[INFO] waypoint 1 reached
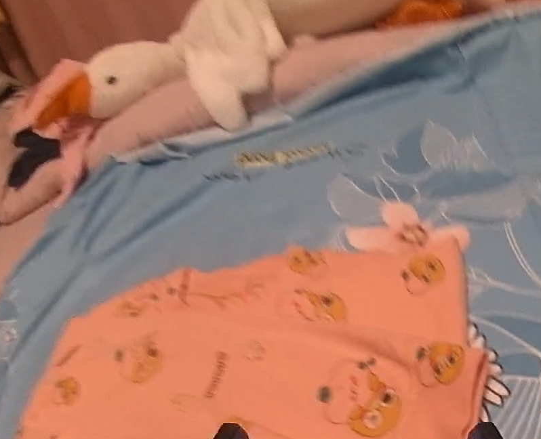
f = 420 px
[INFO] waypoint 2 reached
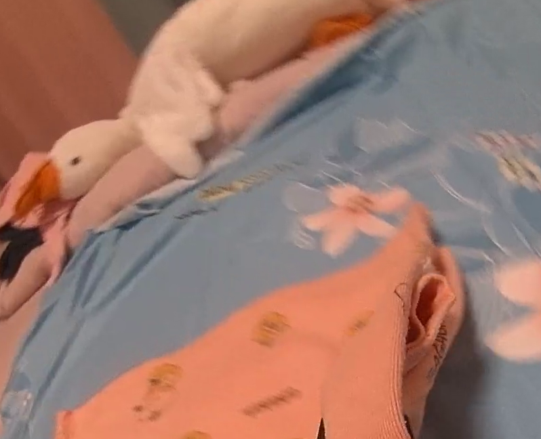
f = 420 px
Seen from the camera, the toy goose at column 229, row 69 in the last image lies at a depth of 685 mm.
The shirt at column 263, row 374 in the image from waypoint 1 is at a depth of 236 mm.
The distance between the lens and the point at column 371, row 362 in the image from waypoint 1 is 211 mm.
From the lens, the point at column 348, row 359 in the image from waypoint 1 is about 219 mm away.
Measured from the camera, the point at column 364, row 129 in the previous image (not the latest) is 453 mm away.
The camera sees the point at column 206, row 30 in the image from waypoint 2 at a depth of 648 mm.
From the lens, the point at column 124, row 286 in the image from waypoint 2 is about 487 mm away.
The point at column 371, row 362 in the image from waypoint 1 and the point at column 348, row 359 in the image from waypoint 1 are 14 mm apart.
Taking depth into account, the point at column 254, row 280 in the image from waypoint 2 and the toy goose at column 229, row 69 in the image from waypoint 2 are 466 mm apart.
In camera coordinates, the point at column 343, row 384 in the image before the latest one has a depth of 209 mm.
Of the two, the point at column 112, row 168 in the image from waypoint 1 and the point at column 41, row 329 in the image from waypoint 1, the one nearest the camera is the point at column 41, row 329 in the image from waypoint 1.
